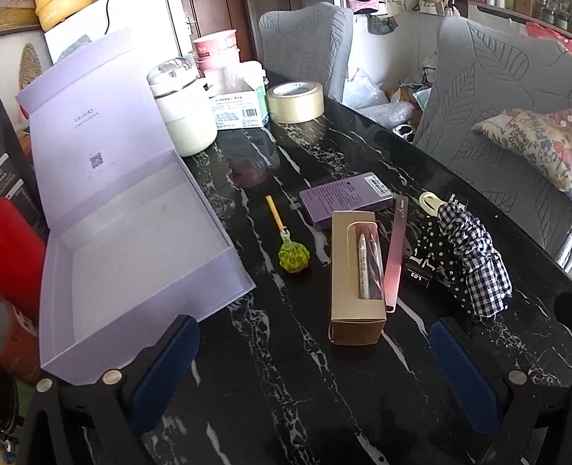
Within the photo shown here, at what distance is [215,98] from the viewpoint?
0.44 metres

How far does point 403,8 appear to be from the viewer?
1470 mm

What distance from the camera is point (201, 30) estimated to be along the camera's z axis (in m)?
2.85

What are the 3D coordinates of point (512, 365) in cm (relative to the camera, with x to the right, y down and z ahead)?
(17.8, 10.7, 14.9)

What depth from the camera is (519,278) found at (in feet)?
0.64

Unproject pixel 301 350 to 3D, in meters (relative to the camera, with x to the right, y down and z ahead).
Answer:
(0.011, 0.091, 0.203)

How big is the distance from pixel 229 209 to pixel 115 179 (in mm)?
170

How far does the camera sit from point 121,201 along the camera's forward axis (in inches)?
13.49

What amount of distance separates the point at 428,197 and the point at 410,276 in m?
0.09

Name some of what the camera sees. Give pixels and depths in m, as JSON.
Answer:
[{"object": "windowed carton", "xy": [355, 275], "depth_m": 0.192}, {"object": "bench", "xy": [268, 384], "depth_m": 0.188}, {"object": "flat carton", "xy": [343, 199], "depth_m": 0.284}, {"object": "tape roll", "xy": [295, 102], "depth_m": 0.435}, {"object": "folded umbrella", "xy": [473, 261], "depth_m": 0.170}, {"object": "open box", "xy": [132, 238], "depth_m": 0.322}]

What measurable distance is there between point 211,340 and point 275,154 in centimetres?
27.6

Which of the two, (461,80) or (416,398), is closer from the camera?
(416,398)

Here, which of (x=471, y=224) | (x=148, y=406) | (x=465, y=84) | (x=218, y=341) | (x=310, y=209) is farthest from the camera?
(x=465, y=84)

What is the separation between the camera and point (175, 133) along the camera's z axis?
397mm

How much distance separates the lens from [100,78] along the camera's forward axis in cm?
32.5

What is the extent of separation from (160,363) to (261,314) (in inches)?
6.18

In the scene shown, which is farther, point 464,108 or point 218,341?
point 464,108

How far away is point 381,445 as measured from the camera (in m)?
0.14
